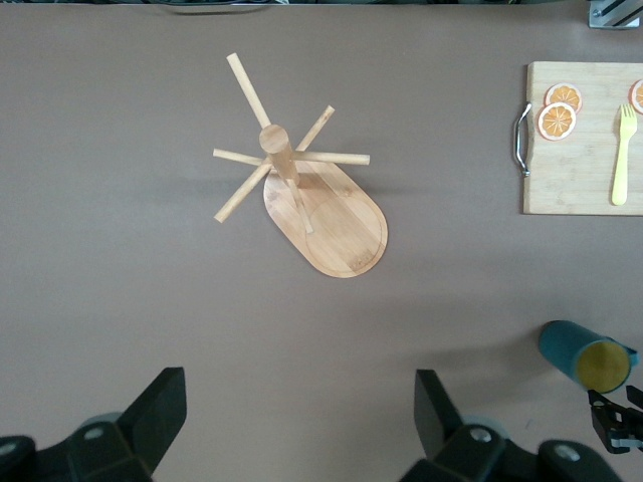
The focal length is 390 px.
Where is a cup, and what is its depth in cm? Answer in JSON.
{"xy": [595, 360], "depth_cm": 55.6}
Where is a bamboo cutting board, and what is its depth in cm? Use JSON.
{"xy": [570, 181], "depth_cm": 61.3}
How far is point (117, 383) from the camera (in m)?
0.619
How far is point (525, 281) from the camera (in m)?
0.635
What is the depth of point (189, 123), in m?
0.603
